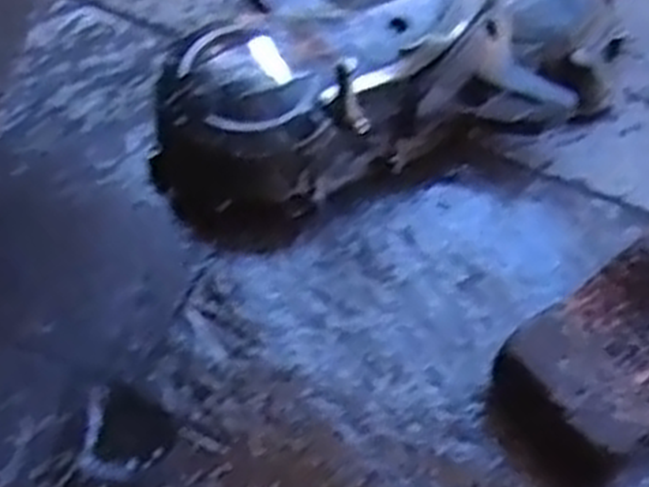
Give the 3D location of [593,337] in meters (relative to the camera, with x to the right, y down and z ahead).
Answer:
(0.180, 0.063, 0.659)

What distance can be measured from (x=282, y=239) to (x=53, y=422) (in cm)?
20.6

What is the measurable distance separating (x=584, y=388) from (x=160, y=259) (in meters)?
0.311

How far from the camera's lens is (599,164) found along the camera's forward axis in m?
0.771

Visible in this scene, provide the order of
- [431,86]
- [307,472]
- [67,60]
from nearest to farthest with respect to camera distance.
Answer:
[307,472] < [431,86] < [67,60]

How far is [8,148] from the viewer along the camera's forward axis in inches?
30.87

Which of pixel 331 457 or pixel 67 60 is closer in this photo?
pixel 331 457

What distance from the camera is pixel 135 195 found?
0.755 m

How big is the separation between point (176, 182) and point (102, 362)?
142 millimetres

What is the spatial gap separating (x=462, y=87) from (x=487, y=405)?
9.21 inches

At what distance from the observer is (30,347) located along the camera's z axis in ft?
2.277

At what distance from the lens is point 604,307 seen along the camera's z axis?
26.31 inches

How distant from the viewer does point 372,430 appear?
2.161ft

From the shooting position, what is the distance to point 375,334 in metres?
0.694

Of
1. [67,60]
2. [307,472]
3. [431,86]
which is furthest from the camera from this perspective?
[67,60]

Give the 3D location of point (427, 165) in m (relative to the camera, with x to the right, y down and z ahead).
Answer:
(0.080, -0.060, 0.774)

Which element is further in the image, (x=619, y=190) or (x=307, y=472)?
(x=619, y=190)

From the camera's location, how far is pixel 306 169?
728mm

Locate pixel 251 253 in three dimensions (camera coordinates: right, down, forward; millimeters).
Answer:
(-53, 7, 737)

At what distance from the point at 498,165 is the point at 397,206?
0.284 feet

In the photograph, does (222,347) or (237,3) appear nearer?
(222,347)

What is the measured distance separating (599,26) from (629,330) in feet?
0.839

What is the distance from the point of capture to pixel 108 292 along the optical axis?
2.341 ft
